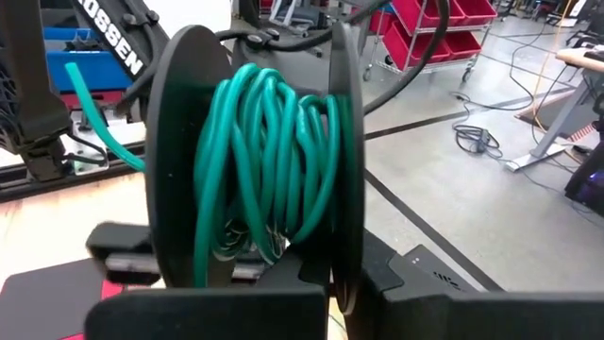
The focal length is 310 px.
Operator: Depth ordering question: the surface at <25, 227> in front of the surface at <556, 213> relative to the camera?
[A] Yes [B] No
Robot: [A]
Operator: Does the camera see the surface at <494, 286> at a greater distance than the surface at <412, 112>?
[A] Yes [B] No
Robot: [B]
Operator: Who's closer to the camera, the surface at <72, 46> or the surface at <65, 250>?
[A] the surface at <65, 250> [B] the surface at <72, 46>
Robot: [A]
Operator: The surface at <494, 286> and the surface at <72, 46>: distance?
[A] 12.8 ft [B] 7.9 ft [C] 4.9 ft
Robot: [B]
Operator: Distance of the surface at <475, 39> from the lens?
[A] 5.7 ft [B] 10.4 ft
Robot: [B]
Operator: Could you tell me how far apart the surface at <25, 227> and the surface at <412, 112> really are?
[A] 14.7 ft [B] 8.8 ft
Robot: [B]
